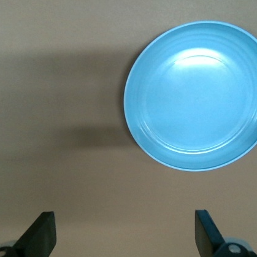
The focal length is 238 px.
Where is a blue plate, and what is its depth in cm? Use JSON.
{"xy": [201, 96], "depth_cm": 31.9}
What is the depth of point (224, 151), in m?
0.34
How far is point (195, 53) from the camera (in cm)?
30.1
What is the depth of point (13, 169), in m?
0.36
